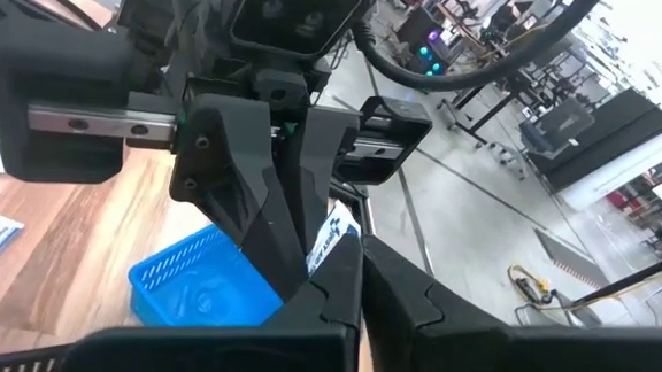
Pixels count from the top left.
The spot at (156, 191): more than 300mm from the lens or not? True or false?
True.
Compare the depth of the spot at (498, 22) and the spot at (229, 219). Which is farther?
The spot at (498, 22).
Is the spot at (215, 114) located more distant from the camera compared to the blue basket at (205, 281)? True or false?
False.
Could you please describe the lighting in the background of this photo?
The background is brightly lit and looks washed out in places, especially towards the upper right.
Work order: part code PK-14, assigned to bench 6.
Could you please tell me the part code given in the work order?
PK-14
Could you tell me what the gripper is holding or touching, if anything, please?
It appears to be holding a small white item with dark printing between its finger tips.
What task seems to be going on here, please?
Picking up or handing over a small item
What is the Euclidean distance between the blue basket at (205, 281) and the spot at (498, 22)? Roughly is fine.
About 4774mm.
